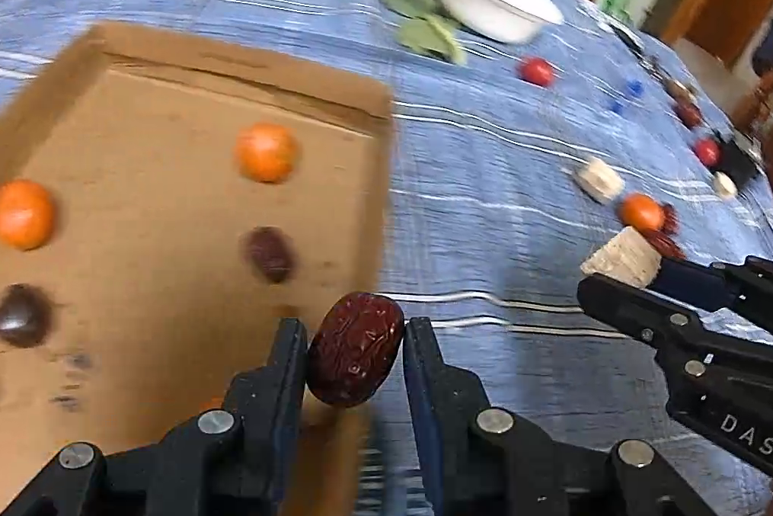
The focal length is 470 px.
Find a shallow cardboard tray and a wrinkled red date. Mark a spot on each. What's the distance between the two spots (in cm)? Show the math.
Shallow cardboard tray: pixel (127, 126), depth ≈ 25.2 cm
Wrinkled red date: pixel (351, 354), depth ≈ 11.1 cm
Gap across the image ≈ 15.8 cm
Depth gap = 25.2 - 11.1 = 14.1 cm
Distance = √(gap across the image² + depth gap²) = √(15.8² + 14.1²) = 21.2 cm
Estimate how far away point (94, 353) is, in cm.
16.7
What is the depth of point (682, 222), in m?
0.338
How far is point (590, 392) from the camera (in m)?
0.217
